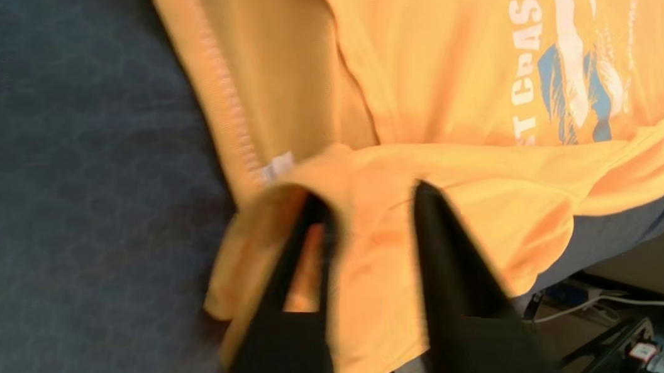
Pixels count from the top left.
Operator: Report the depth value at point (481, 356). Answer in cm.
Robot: 7.4
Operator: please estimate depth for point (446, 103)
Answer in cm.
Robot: 19.2
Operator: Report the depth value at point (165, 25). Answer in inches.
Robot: 4.5
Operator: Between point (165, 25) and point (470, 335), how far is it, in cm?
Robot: 10.9
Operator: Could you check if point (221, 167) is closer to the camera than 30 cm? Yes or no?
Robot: yes
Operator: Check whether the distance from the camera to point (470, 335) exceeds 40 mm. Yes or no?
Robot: yes
